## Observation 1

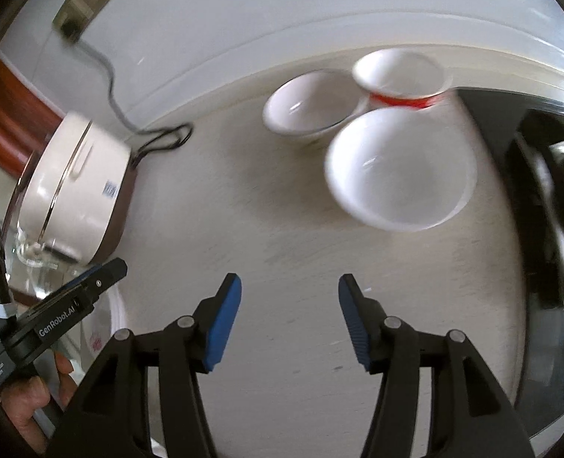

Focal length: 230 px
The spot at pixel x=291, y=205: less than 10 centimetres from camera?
No
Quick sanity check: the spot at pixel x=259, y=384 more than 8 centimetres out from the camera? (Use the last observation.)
Yes
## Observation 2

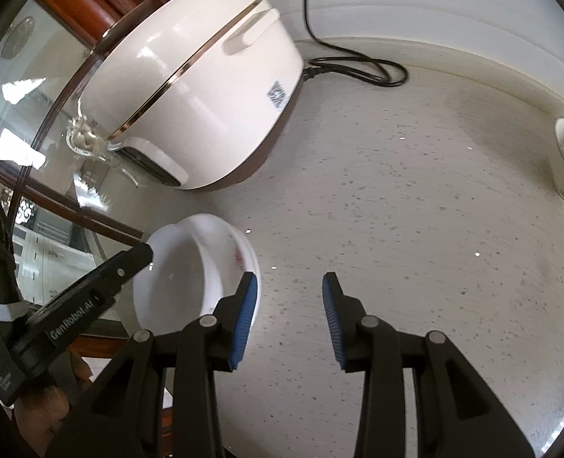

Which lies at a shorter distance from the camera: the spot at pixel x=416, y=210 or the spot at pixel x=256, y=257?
The spot at pixel x=416, y=210
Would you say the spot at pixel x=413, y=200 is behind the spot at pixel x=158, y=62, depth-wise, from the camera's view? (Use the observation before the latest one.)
No
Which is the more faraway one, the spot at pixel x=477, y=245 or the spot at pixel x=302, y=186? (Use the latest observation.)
The spot at pixel x=302, y=186
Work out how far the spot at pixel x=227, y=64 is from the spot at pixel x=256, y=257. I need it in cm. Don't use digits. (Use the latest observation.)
Nineteen centimetres
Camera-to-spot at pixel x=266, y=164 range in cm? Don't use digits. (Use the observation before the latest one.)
Thirty centimetres
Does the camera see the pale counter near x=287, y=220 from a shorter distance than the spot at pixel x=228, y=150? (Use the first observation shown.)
Yes
